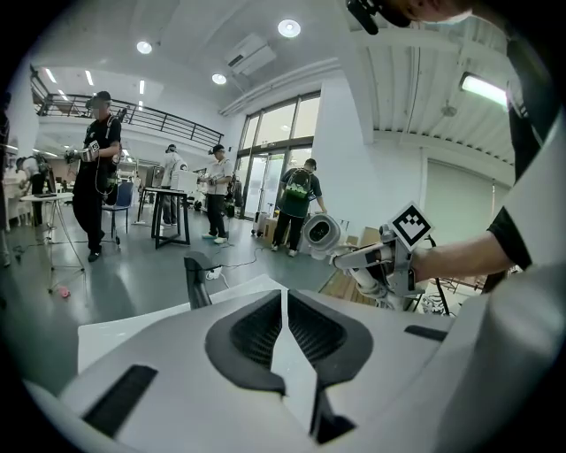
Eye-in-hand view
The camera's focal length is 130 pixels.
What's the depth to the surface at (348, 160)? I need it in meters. 2.39
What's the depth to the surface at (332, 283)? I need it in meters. 1.63
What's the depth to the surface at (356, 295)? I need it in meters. 1.42
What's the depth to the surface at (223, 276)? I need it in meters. 1.19
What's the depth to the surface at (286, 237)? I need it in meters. 2.65
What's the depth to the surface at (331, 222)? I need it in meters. 0.23
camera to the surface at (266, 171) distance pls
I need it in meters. 4.00
